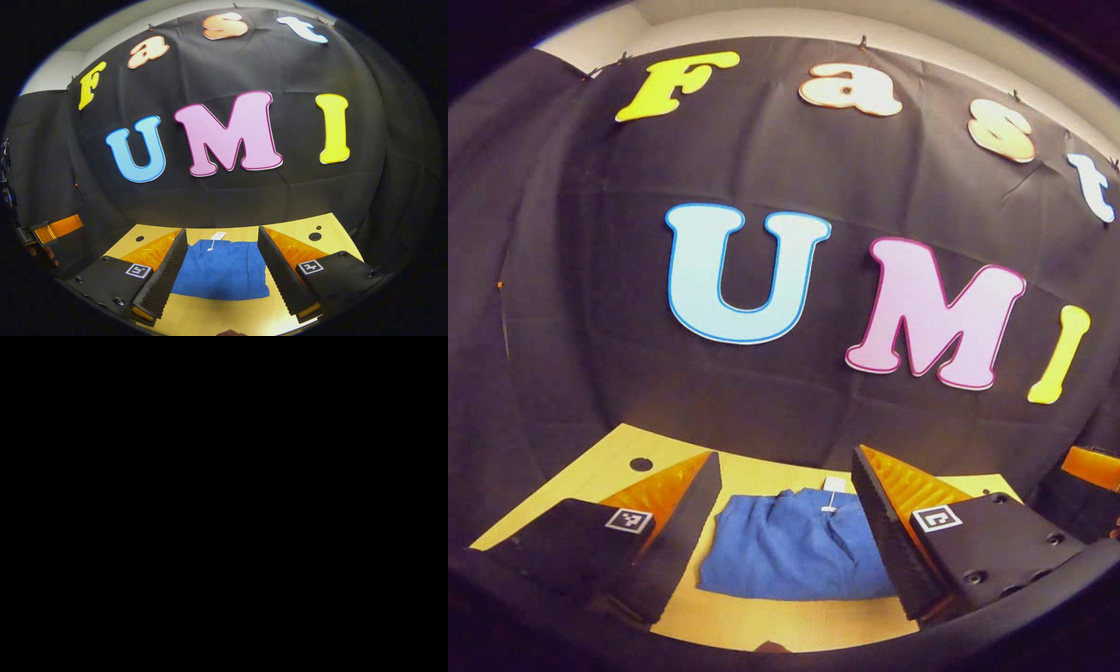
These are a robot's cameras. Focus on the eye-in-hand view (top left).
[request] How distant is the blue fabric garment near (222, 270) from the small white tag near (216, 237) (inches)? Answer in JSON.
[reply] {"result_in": 9.1}
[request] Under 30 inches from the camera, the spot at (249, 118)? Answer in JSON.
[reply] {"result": true}
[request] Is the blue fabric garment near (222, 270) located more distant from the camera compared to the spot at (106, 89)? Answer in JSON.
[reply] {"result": false}
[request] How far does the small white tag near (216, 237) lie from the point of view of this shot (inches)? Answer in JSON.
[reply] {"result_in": 24.2}
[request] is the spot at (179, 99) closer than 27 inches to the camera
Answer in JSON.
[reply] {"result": true}
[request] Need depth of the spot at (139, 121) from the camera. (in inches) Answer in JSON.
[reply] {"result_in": 21.7}
